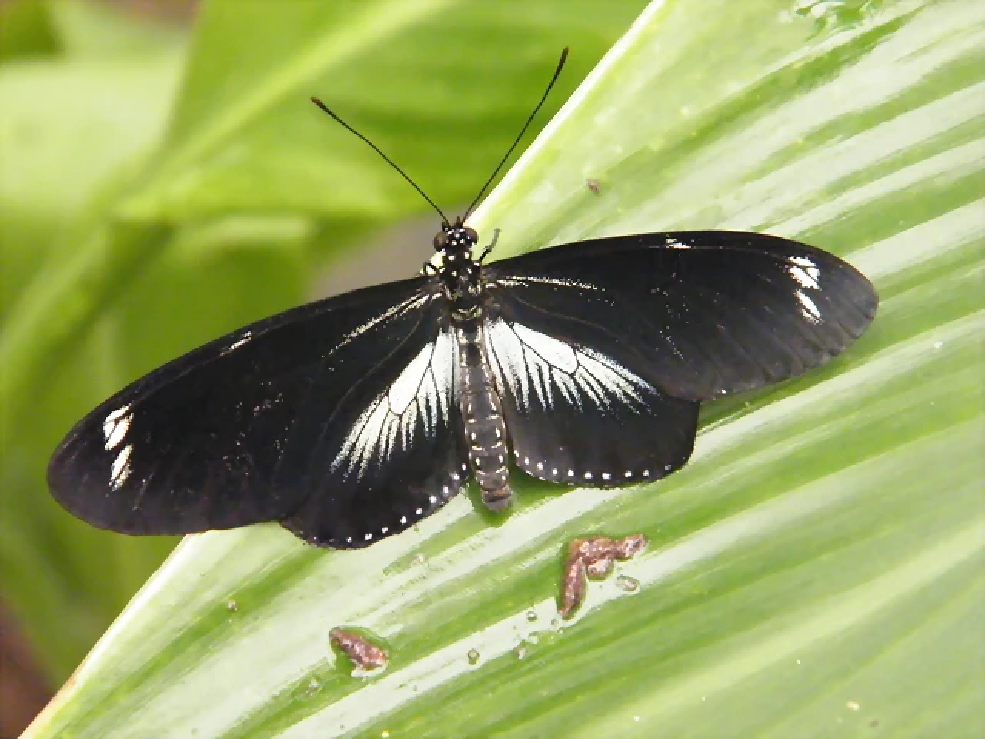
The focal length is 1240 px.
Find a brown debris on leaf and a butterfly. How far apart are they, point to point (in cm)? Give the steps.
Brown debris on leaf: at (593, 565), depth ≈ 10.5 cm
Butterfly: at (460, 382), depth ≈ 11.8 cm
Offset in the image plane ≈ 1.9 cm
Depth offset = 11.8 - 10.5 = 1.3 cm
Straight-line distance = √(offset in the image plane² + depth offset²) = √(1.9² + 1.3²) = 2.3 cm
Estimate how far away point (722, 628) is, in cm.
10.2
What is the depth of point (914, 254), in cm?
11.0
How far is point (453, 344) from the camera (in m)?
0.120
